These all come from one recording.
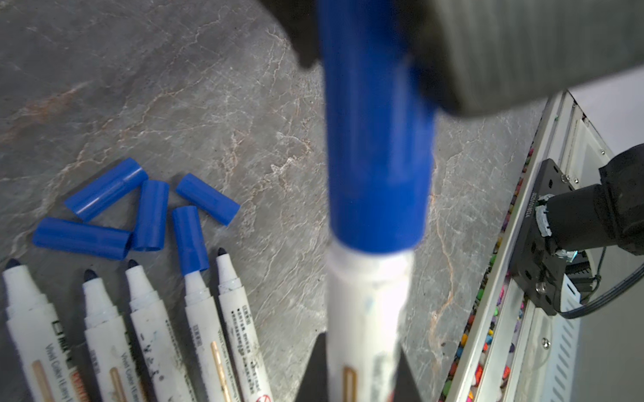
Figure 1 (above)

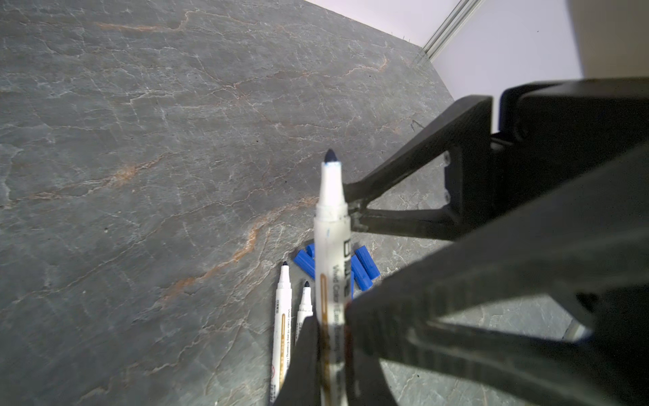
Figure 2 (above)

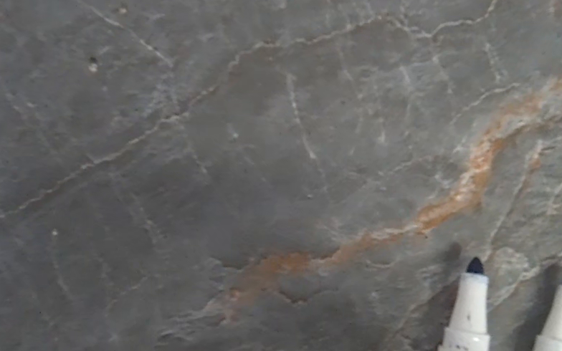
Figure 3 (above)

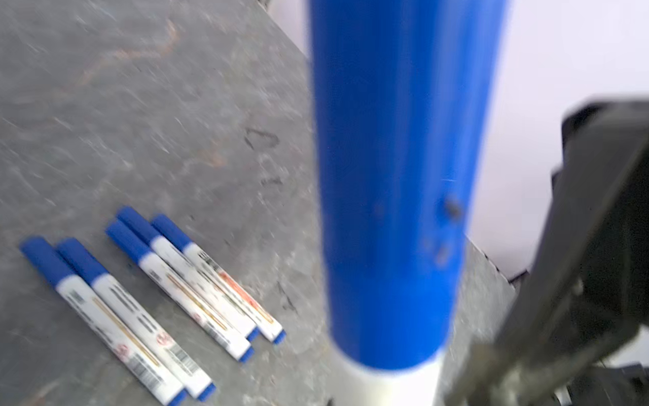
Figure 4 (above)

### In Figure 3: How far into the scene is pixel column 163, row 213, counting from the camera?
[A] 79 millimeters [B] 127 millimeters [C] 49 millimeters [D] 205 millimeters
[B]

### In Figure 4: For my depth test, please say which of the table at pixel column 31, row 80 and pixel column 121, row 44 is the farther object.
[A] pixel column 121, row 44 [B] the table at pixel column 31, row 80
[A]

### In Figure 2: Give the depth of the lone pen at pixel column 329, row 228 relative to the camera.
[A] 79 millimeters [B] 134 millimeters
[A]

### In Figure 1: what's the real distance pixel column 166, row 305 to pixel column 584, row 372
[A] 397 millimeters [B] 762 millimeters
[A]

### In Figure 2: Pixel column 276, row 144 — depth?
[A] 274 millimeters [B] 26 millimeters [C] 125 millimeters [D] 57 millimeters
[A]

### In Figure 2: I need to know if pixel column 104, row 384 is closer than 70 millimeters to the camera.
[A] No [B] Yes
[A]

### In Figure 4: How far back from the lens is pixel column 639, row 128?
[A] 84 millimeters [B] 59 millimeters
[A]

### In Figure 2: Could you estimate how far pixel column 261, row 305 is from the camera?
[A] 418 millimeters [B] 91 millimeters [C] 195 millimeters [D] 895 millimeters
[C]

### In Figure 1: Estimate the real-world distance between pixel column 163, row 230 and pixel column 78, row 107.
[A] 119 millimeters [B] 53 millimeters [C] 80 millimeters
[C]

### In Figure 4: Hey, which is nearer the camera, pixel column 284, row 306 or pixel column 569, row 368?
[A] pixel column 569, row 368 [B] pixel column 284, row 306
[A]

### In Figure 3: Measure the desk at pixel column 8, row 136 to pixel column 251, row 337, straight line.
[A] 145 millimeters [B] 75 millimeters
[B]

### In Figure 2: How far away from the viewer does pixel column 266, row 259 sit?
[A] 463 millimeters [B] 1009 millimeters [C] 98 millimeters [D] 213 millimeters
[D]

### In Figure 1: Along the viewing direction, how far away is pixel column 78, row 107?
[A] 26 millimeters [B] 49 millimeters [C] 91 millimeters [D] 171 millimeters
[D]

